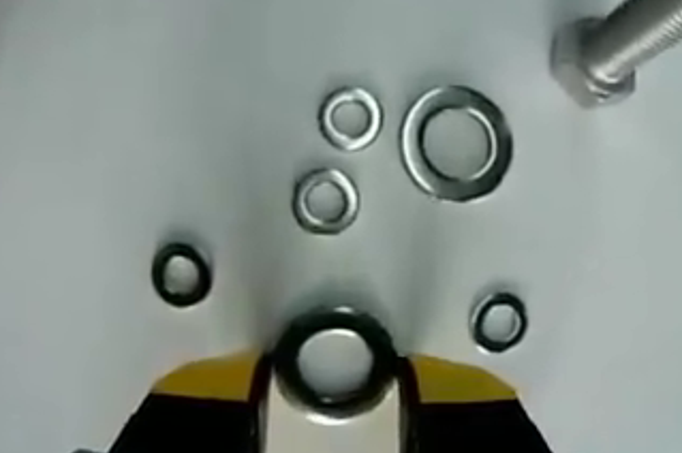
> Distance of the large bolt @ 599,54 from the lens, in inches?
approximately 4.5 inches
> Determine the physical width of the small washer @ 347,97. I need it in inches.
approximately 0.7 inches
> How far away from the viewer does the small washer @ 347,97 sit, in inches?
approximately 5.2 inches
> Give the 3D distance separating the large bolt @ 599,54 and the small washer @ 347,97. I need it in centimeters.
approximately 7.9 centimeters
